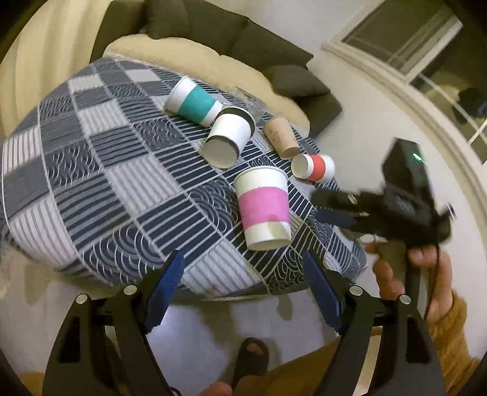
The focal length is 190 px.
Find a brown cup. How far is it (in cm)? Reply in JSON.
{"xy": [279, 136], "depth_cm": 39.8}
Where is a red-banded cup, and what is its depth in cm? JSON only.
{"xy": [313, 167], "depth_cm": 38.8}
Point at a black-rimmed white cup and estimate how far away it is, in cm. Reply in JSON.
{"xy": [230, 136], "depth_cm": 25.9}
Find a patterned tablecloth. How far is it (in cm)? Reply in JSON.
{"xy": [106, 183], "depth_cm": 17.2}
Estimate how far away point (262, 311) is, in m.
0.63
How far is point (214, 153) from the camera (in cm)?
27.1
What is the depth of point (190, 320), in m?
0.49
